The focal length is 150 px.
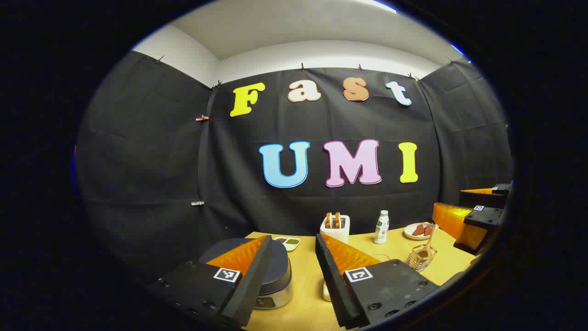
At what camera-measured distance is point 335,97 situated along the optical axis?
875mm

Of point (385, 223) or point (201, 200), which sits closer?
point (385, 223)

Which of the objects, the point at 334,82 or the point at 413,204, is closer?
the point at 413,204

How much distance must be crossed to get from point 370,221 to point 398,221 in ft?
0.689

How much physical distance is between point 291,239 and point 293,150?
61.2cm

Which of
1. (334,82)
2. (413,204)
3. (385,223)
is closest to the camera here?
(385,223)

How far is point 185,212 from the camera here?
0.763m

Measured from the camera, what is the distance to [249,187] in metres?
0.913

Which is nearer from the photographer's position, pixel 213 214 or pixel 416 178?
pixel 416 178

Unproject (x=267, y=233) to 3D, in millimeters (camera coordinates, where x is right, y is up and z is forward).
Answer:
(-184, -493, 876)

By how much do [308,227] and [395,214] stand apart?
0.584 metres

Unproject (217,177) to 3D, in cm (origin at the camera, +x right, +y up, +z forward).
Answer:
(-56.2, -7.2, 95.0)

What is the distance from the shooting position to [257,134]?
3.057 feet

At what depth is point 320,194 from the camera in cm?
87.0

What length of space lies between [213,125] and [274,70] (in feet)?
2.399

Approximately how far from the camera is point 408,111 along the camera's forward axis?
77.5cm

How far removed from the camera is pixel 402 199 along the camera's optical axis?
2.428ft

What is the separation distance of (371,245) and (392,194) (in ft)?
1.304

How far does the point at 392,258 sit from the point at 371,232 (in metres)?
0.382

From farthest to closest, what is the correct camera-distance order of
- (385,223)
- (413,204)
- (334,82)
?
1. (334,82)
2. (413,204)
3. (385,223)

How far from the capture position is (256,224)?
0.893 metres

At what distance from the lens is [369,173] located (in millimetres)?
819

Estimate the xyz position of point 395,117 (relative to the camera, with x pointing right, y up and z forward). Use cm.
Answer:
(70.2, 40.2, 80.0)
